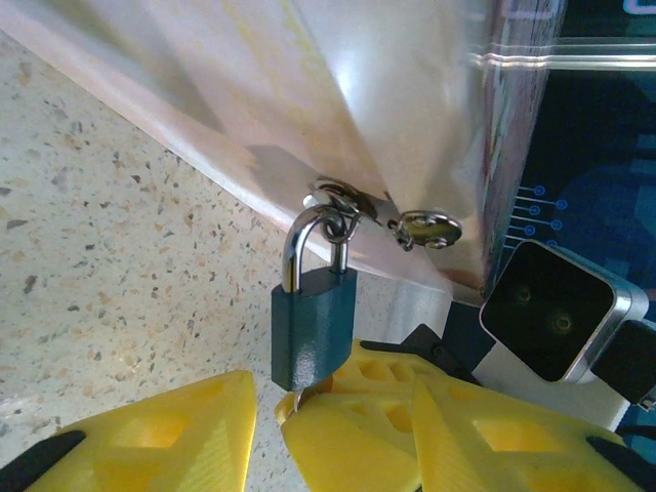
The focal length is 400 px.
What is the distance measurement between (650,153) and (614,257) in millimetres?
184

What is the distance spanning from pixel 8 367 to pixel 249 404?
2.19 inches

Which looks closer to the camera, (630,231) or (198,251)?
(198,251)

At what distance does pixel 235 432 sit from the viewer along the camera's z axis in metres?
0.075

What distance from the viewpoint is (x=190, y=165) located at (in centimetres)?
12.2

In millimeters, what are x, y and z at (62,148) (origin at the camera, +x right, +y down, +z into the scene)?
(-60, -22, 89)

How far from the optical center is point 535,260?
0.152m

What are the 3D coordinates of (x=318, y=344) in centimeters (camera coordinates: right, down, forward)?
(-0.2, 2.4, 9.5)

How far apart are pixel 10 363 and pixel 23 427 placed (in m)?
0.018

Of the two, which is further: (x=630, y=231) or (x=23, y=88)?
(x=630, y=231)

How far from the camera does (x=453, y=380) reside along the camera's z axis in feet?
0.272

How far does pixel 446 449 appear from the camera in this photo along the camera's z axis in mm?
68

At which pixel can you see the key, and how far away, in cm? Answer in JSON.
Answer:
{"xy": [299, 398], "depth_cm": 10.4}

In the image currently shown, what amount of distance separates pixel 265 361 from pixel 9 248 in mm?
122

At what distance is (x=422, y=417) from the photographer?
0.083m

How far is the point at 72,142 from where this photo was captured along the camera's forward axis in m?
0.090

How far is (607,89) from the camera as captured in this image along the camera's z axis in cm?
69.6

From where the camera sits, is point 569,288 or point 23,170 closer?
point 23,170

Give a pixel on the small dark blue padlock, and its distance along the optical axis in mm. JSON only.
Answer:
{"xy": [313, 328], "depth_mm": 93}
